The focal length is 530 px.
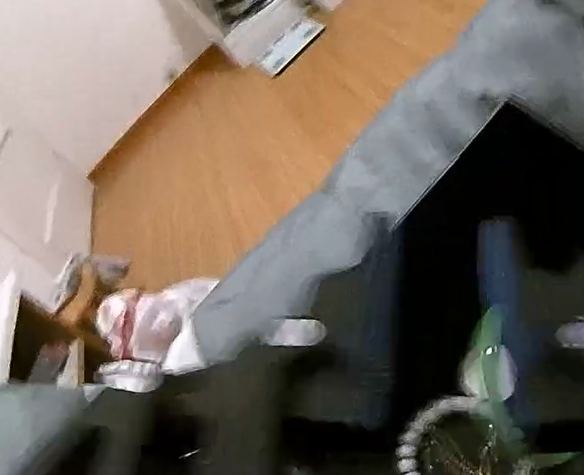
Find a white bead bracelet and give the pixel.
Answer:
(414,446)

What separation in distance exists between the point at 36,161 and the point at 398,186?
248.0 cm

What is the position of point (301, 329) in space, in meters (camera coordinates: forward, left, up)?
(0.088, -0.001, -0.015)

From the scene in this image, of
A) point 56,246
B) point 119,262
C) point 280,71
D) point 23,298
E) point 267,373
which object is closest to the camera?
point 267,373

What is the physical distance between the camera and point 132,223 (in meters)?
2.112

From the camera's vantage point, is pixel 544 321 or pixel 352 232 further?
pixel 352 232

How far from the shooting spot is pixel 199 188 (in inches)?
72.92

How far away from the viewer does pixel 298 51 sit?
73.59 inches

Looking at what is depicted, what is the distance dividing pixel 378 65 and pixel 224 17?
87.9 centimetres

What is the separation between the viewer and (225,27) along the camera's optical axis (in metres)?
2.068

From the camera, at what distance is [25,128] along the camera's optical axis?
2.456 m

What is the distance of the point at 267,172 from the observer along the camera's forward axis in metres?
1.589

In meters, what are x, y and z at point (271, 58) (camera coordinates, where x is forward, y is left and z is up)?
(1.988, 0.095, 0.677)

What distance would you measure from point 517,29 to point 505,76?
0.086ft

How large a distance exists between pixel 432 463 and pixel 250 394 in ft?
0.652

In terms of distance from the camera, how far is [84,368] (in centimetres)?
108.3

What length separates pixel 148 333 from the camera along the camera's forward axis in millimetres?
960

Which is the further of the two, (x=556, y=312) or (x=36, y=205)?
(x=36, y=205)

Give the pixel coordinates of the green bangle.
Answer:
[488, 360]
